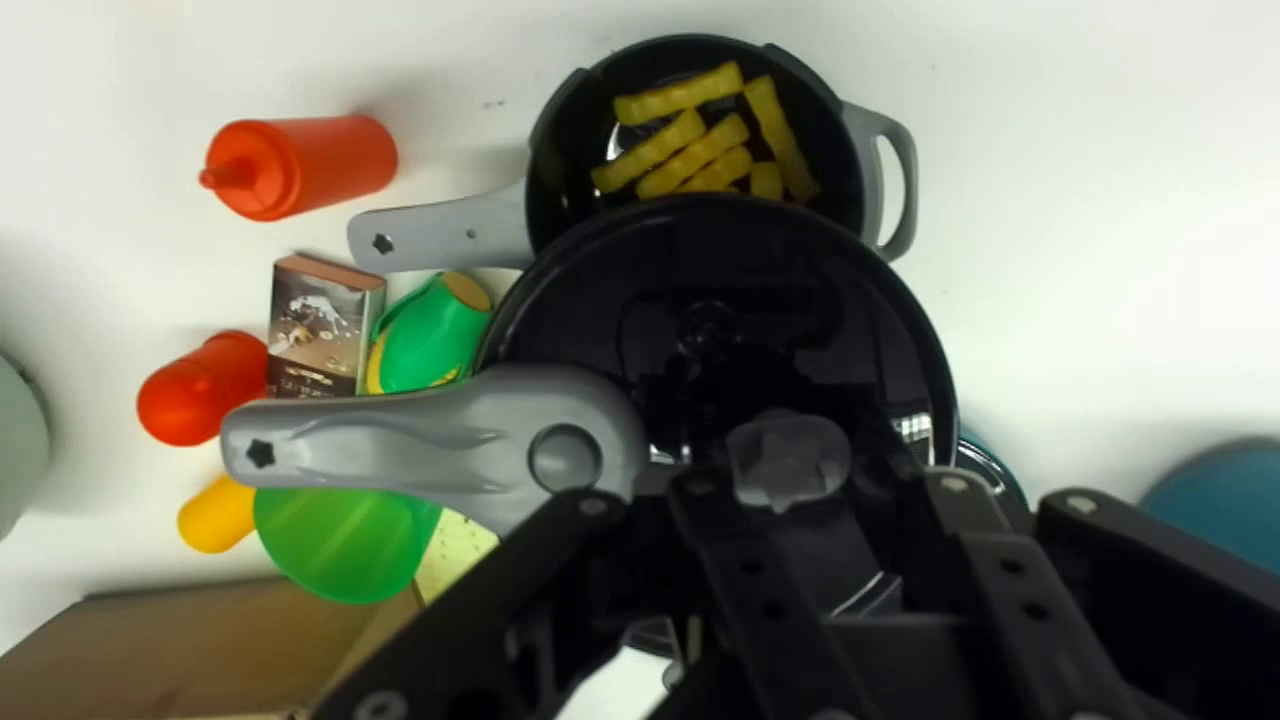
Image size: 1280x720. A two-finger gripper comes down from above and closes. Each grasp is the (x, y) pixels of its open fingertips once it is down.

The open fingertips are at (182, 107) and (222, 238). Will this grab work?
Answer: No

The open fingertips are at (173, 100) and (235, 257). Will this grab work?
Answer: No

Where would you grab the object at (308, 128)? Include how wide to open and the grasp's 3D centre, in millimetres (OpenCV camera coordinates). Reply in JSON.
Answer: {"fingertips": [[240, 85], [296, 247]], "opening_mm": 57, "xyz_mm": [-134, -69, 261]}

